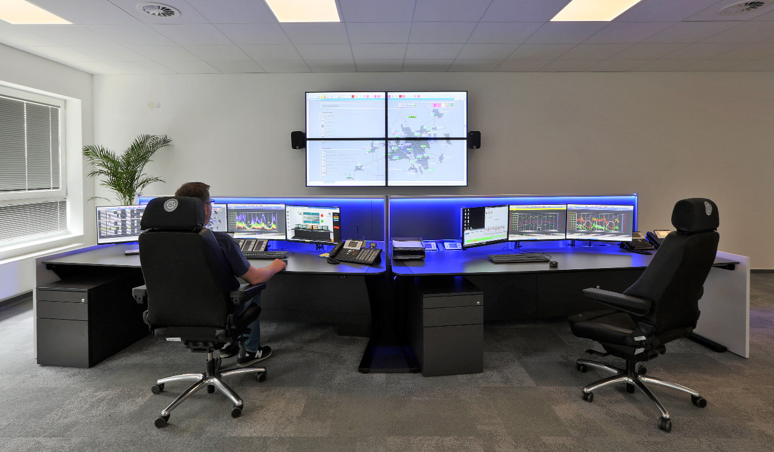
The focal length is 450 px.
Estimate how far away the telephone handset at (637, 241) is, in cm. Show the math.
Edges: (620, 242), (651, 253)
Real span across the line of sight ~ 25.5 cm
Span in the image = sqrt((651 - 620)**2 + (253 - 242)**2) = 33 px
Depth = focal length * real span / span in the image = 450 * 25.5 / 33 = 347.7 cm
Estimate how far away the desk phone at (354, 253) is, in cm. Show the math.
Edges: (330, 251), (381, 252)
Real span across the line of sight ~ 34.2 cm
Span in the image = sqrt((381 - 330)**2 + (252 - 251)**2) = 51 px
Depth = focal length * real span / span in the image = 450 * 34.2 / 51 = 301.8 cm
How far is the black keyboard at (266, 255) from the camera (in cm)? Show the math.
Edges: (243, 254), (289, 255)
Real span across the line of sight ~ 33.1 cm
Span in the image = sqrt((289 - 243)**2 + (255 - 254)**2) = 46 px
Depth = focal length * real span / span in the image = 450 * 33.1 / 46 = 323.8 cm
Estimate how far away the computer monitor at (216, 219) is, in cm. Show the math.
Edges: (216, 203), (216, 231)
Real span across the line of sight ~ 22.0 cm
Span in the image = 231 - 203 = 28 px
Depth = focal length * real span / span in the image = 450 * 22.0 / 28 = 353.6 cm
